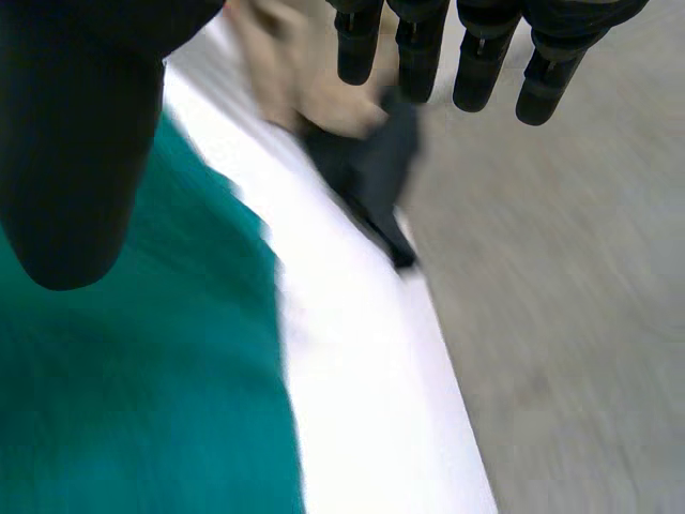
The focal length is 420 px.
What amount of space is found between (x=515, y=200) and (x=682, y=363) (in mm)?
330

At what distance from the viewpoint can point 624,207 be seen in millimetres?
623

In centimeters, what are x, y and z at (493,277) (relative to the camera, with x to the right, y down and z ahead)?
(25.3, 4.0, 68.6)

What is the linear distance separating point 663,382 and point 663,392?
0.038ft

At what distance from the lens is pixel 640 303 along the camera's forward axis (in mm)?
562

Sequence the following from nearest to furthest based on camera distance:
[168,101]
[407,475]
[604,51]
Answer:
1. [168,101]
2. [407,475]
3. [604,51]

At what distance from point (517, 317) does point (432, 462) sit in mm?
308

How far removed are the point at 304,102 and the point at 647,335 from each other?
0.521m

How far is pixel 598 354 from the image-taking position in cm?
56.3

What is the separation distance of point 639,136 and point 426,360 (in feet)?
1.629

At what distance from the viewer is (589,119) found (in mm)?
712

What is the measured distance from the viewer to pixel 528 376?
0.598 m

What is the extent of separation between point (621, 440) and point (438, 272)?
34.8 cm

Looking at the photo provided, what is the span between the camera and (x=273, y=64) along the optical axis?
1.339 feet

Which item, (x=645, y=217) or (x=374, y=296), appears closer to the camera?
(x=374, y=296)

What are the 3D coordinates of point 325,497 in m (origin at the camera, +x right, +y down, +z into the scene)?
(-0.008, 0.146, 0.250)

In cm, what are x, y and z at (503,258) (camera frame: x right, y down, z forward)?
(27.0, 0.8, 69.0)

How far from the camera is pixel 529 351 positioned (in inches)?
24.06

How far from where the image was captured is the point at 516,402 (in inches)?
23.34

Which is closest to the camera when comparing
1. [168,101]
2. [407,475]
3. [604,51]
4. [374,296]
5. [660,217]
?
[168,101]

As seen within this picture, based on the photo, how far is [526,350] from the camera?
614 millimetres

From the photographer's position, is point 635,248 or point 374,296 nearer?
point 374,296

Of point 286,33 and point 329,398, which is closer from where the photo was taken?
point 329,398
